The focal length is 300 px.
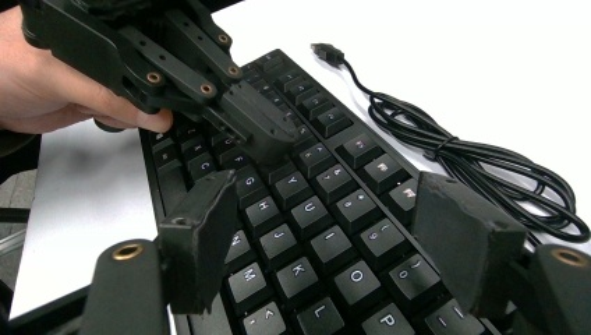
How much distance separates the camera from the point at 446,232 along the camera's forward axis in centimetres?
7.8

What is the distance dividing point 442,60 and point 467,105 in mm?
54

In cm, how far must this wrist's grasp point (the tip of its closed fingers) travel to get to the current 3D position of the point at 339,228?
2.9

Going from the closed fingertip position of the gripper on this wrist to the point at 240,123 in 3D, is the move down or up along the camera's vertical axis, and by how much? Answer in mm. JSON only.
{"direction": "up", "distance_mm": 28}

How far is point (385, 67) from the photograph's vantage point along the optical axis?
0.23 m

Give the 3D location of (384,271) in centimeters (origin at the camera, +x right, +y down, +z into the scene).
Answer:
(3.5, 4.0, 11.8)

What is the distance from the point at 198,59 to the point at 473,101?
16.8cm

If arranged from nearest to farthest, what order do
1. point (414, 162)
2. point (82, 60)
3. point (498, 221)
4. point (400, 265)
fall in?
point (498, 221)
point (400, 265)
point (82, 60)
point (414, 162)

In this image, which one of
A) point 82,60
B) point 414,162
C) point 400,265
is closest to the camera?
point 400,265

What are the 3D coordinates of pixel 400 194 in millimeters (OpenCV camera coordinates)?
(46, 12, 134)

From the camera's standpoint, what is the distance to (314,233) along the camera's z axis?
13.6 centimetres

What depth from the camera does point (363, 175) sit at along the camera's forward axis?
14.9 cm

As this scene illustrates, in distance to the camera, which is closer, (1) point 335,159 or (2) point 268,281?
(2) point 268,281

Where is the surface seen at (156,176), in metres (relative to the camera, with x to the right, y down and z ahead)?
(-0.087, 0.006, 0.190)

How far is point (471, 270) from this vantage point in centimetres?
6.8

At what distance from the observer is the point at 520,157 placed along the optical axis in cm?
14.3

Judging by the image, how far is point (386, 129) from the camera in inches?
7.12

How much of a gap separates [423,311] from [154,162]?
0.576 feet

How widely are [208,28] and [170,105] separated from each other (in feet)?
0.17

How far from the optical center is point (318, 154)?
0.529ft

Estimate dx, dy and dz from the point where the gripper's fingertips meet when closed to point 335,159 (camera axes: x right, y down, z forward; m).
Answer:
(0.012, -0.011, 0.046)

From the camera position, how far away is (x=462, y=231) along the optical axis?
0.236 feet

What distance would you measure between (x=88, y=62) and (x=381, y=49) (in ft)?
0.68

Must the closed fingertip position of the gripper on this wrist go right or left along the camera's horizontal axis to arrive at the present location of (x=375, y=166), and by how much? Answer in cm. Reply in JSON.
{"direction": "right", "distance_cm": 3.0}

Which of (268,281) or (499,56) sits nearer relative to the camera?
(268,281)

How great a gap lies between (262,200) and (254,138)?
0.102ft

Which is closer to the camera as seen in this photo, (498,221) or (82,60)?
(498,221)
